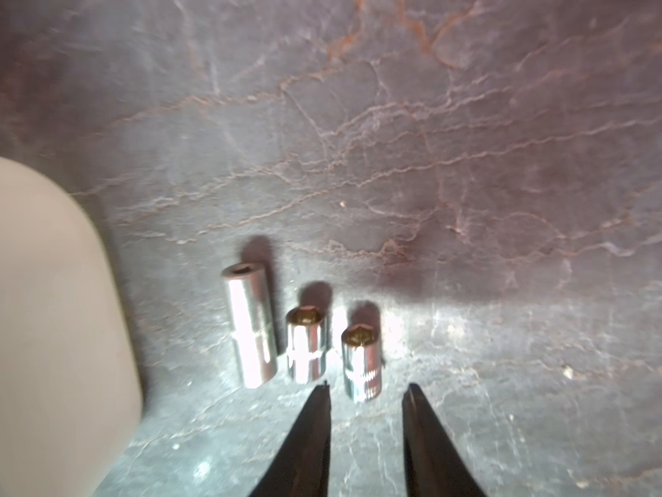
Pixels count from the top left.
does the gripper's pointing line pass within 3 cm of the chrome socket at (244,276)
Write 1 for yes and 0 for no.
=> 0
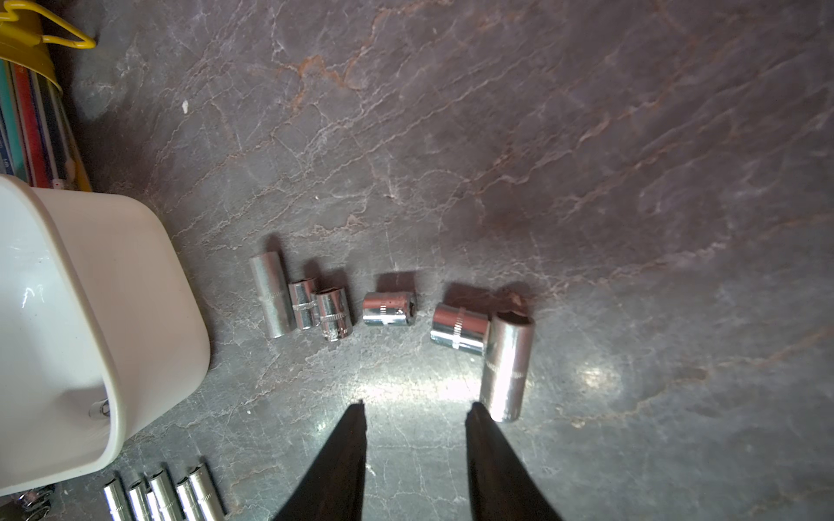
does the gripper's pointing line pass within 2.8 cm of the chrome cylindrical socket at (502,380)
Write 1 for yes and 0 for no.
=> 0
